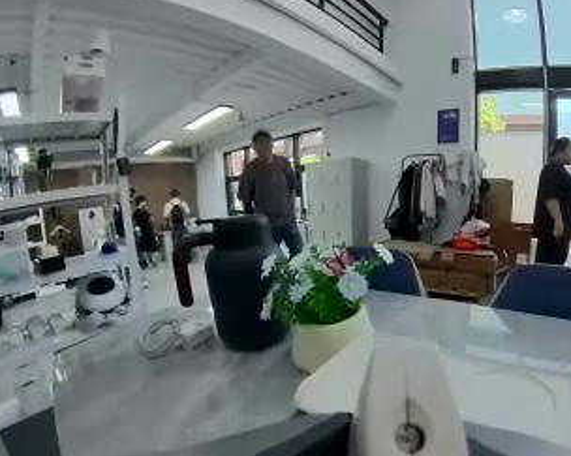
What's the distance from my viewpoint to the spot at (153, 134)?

About 17.4ft from the camera.

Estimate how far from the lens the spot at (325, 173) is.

The spot at (325, 173) sits about 14.5ft away.

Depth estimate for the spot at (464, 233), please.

It's roughly 7.9ft from the lens.

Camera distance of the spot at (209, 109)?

Looks like 13.8ft.

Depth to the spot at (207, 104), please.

Looks like 14.6ft.

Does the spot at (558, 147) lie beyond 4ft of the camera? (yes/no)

yes

